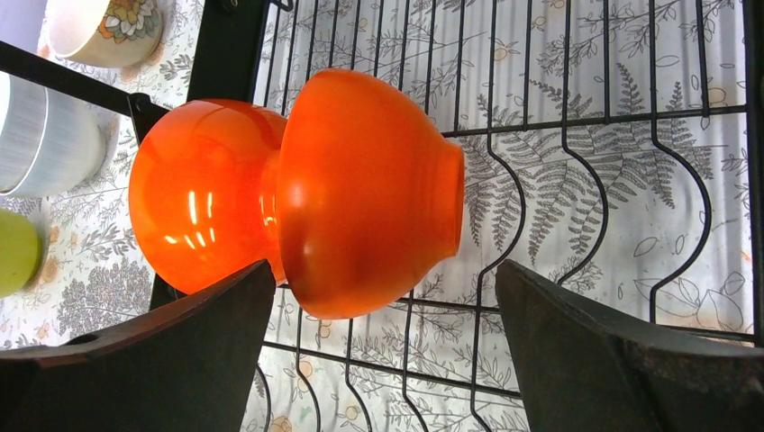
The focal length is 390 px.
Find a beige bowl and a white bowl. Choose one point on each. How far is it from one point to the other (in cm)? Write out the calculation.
Beige bowl: at (104, 31), depth ≈ 33.7 cm
White bowl: at (70, 153), depth ≈ 36.5 cm
Gap in the image plane ≈ 11.5 cm
Depth gap = 36.5 - 33.7 = 2.8 cm
Distance = sqrt(gap in the image plane^2 + depth gap^2) = sqrt(11.5^2 + 2.8^2) = 11.8 cm
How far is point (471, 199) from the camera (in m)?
0.22
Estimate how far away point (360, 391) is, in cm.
23.4
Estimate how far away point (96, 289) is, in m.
0.38
